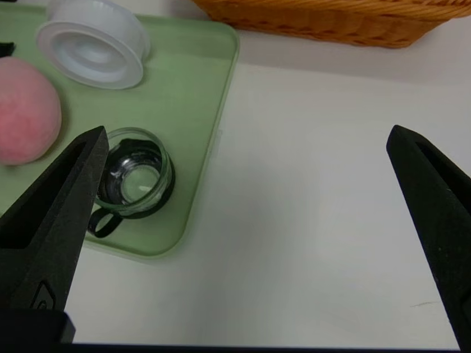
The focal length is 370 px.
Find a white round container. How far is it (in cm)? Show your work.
Position in the image: (93, 39)
Opposite edges: (46, 23), (143, 60)
Apparent size = √((143 - 46)² + (60 - 23)²) = 104 px
True size ≈ 9.1 cm
Distance = focal length × true size / apparent size = 370 × 9.1 / 104 = 32.4 cm
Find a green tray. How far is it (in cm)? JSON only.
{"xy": [170, 106], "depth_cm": 38.8}
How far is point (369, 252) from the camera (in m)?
0.304
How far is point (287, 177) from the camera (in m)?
0.342
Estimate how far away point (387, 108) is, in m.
0.355
